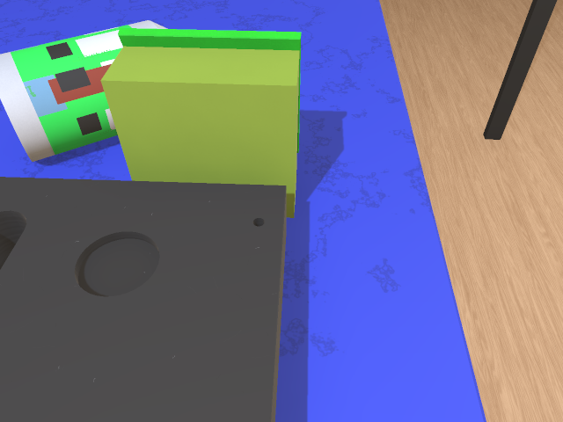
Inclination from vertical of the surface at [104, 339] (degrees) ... 90
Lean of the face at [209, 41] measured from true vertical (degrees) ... 16
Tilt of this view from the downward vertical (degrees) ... 45
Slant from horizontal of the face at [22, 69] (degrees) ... 23
